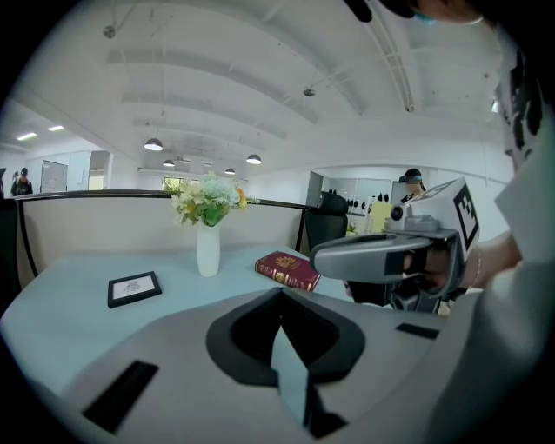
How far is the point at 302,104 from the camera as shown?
276.9 centimetres

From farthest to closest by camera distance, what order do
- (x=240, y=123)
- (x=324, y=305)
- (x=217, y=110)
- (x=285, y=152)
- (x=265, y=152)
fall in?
(x=265, y=152)
(x=285, y=152)
(x=240, y=123)
(x=217, y=110)
(x=324, y=305)

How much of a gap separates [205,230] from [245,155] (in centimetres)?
587.1

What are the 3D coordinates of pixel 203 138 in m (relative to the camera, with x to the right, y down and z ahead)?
(-2.820, -3.218, 4.170)

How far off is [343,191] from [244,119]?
4.35 meters

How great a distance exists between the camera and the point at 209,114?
3041 mm

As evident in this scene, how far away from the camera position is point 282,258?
0.53 m

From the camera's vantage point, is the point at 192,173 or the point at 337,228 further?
the point at 192,173

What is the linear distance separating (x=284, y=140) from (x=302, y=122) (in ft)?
3.35

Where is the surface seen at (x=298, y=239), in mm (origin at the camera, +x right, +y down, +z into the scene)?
(167, 137, 1014)

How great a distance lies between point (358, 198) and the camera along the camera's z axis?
14.495 feet

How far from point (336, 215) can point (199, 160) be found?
6.46m

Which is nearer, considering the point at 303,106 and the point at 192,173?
the point at 303,106

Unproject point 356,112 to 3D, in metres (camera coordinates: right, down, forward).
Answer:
(2.079, -2.926, 2.567)

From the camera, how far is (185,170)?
514.2cm

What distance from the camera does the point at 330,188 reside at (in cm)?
515.5

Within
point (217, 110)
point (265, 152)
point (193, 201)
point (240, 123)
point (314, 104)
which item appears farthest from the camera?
point (265, 152)

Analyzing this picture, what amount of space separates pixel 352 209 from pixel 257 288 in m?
5.19

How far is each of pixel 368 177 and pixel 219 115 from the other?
5443 mm

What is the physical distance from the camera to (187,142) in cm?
426.1

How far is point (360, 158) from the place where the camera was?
2798mm

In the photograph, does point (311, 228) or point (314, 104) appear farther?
point (314, 104)

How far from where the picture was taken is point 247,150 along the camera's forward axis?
16.599 feet
